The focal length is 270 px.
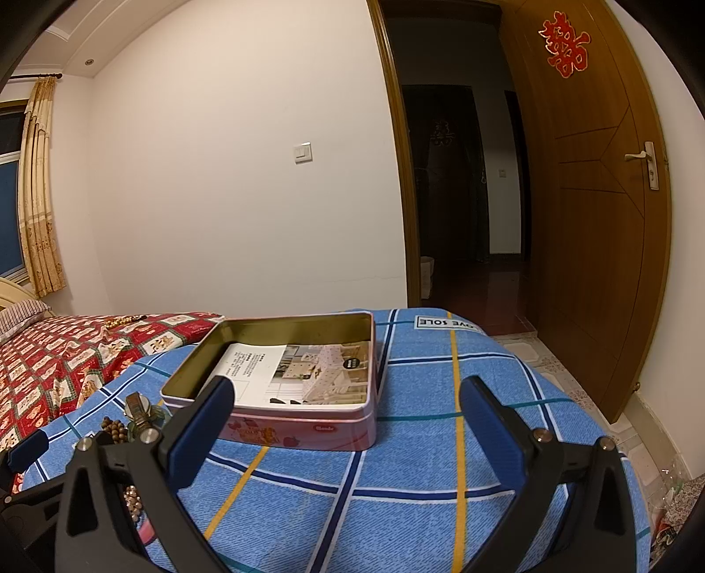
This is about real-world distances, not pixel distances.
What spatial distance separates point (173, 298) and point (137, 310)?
46.3 cm

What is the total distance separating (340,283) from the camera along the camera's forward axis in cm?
134.1

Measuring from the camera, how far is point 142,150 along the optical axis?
1159mm

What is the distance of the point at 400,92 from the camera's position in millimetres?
955

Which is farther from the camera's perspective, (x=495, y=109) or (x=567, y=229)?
(x=495, y=109)

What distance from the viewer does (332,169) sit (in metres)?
1.14

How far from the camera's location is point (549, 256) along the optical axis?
1.10m

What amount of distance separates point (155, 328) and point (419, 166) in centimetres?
263.0

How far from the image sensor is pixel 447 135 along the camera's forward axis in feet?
7.27

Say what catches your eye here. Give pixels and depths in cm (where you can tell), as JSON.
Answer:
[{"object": "dark doorway", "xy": [458, 185], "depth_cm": 239.9}, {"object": "open wooden door", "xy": [594, 220]}, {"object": "printed leaflet", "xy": [299, 373], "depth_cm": 28.3}, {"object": "open pink tin", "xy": [308, 423], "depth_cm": 17.5}]

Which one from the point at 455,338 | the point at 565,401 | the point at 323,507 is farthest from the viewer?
the point at 455,338

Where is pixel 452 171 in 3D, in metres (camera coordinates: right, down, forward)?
(1.099, -1.314, 2.352)

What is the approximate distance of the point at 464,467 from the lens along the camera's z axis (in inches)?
5.82

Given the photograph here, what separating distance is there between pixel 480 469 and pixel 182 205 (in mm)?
1663

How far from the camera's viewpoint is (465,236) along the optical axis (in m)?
2.58

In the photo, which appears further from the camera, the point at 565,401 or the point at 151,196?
the point at 151,196

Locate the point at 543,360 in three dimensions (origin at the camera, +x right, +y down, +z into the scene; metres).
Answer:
(1.007, 0.299, 1.069)

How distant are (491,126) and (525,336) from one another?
224.4cm
